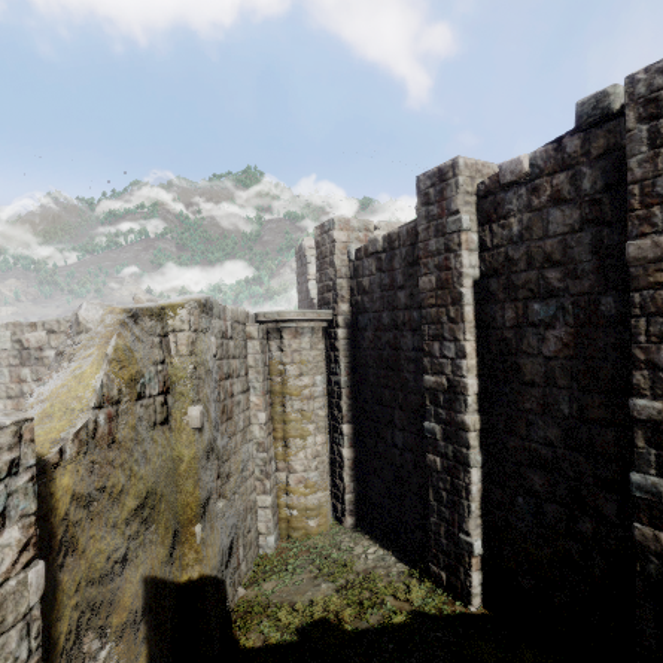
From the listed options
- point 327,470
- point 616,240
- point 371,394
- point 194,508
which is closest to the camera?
point 616,240

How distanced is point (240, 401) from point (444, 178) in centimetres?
643

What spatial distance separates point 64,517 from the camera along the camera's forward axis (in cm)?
433

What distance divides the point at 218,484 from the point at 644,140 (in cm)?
790

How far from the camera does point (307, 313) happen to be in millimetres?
12519

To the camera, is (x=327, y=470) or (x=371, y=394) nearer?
(x=371, y=394)

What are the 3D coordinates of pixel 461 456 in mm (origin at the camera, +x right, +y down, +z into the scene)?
(2456, 2383, 8768)

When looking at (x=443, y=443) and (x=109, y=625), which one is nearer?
(x=109, y=625)

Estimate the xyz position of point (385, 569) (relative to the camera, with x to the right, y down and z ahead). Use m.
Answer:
(1.23, 5.46, 10.44)

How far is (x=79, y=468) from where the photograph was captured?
4.59 meters

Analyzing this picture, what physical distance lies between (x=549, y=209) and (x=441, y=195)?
2.22m

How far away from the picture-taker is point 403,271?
36.2ft

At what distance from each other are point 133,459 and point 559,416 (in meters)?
6.21

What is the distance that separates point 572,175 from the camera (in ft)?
23.6

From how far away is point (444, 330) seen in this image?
30.1 feet

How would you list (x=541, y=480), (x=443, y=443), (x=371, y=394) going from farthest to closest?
1. (x=371, y=394)
2. (x=443, y=443)
3. (x=541, y=480)

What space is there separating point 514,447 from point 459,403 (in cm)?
126

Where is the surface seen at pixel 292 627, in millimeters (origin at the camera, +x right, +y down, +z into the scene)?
(-732, 5614, 8600)

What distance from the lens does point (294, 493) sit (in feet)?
41.3

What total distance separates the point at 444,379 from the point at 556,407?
224 cm

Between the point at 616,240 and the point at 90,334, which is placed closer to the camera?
the point at 90,334

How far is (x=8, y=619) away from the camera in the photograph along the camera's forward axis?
328 centimetres

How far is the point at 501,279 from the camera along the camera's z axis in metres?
8.41
